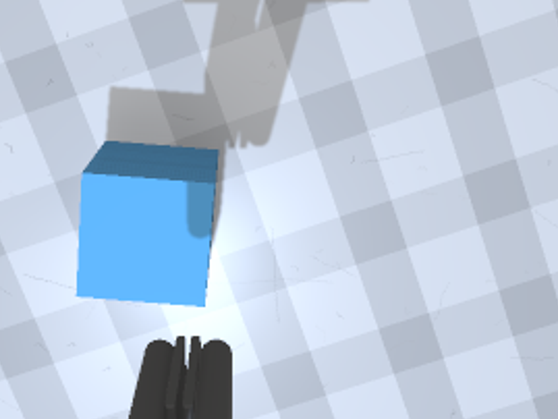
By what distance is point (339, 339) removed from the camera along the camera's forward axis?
0.225 meters

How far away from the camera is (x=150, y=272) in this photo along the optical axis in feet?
0.598

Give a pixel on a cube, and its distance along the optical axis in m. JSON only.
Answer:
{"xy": [146, 222], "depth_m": 0.178}

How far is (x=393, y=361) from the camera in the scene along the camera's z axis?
22.8 cm

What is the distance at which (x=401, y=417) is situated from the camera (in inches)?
9.21
